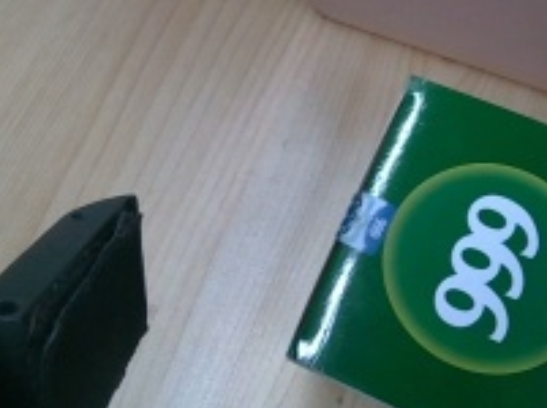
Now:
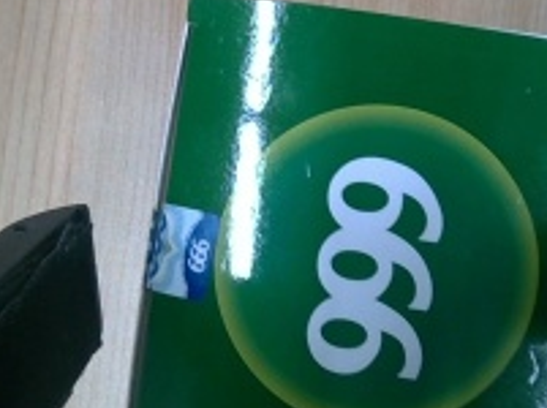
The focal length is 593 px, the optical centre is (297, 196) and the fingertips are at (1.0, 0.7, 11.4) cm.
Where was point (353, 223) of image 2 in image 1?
[480, 233]
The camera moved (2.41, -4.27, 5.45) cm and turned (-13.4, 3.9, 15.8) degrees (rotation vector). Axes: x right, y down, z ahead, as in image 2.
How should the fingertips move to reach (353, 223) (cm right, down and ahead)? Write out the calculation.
Match in image 1: (480, 233)
Lens distortion: small
Without the rotation = (480, 233) rotated by (13.4, -3.9, -15.8) degrees = (425, 49)
Disparity in y = 49 - 223 = -174 px
Pixels from centre = 49 - 196 = -147 px
Depth = (focal length · move down - pixels from centre · move ahead) / disparity = (593 · (-4.27) - (-147) · 5.45) / (-174) = (-2532.11 - (-801.15)) / (-174) = -1730.96 / (-174) = 9.9 cm
Right of the camera = (x - centre x) · depth / focal length = (353 - 297) · 9.9 / 593 = 0.9 cm
Down from the camera = (y - centre y) · depth / focal length = (223 - 196) · 9.9 / 593 = 0.5 cm
Offset = (right, down, depth) - fingertips = (0.9, 0.5, 9.9) - (1.0, 0.7, 11.4) = (-0.1, -0.2, -1.5) cm
Would closing now pinch that exact spot? yes
